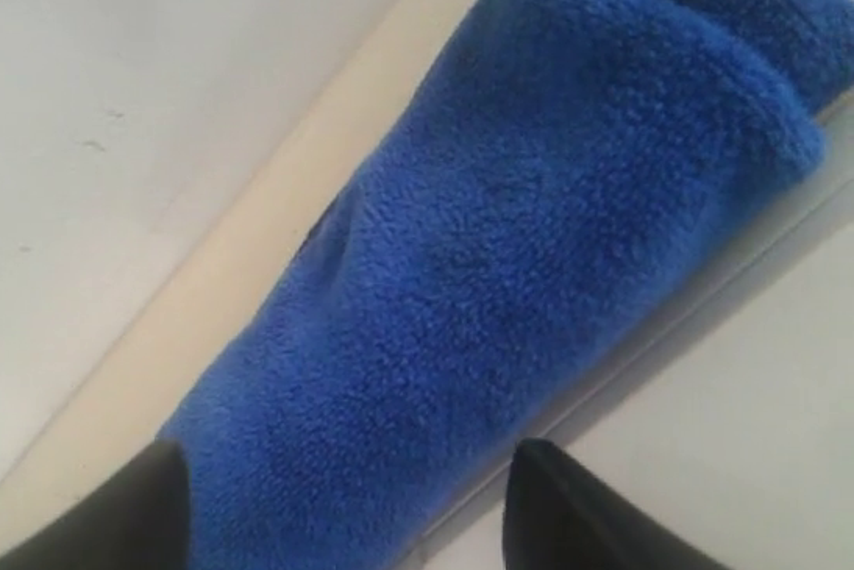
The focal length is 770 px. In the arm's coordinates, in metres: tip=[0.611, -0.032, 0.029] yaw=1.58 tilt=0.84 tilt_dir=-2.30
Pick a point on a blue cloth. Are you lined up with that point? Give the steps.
Blue cloth: at (592, 135)
Spot straight below the gripper: (511, 515)
Offset right in the picture ≈ 0.036 m
Offset up in the picture ≈ 0.059 m
Picture right, in the arm's axes = (cos(yaw), sin(yaw)) = (cos(1.58), sin(1.58)) = (-0.009, 1.000)
Picture up, in the arm's axes = (-sin(yaw), cos(yaw)) = (-1.000, -0.009)
Move = offset right × picture right + offset up × picture up = 0.036 × (-0.009, 1.000) + 0.059 × (-1.000, -0.009) = (-0.059, 0.035) m
Goal = tip + move = (0.611, -0.032) + (-0.059, 0.035) = (0.552, 0.003) m
Length of the move = √((-0.059)² + 0.035²) = 0.069 m
Lined up (within 0.02 m)? 0.069 ≥ 0.02, so no
